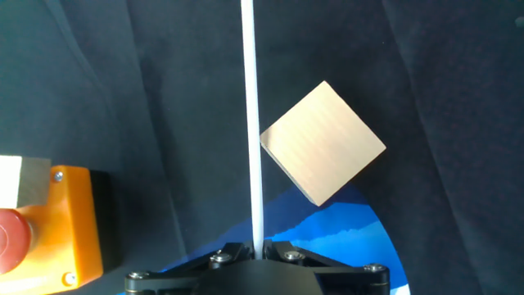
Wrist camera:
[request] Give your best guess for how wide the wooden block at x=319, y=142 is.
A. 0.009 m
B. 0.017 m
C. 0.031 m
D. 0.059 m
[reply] D. 0.059 m
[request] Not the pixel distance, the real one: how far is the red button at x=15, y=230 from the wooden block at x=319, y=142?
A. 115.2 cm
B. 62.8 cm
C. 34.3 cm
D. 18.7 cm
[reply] D. 18.7 cm
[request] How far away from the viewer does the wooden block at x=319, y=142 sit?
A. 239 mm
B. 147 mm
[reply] A. 239 mm
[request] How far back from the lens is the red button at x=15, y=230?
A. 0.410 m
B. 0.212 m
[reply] B. 0.212 m
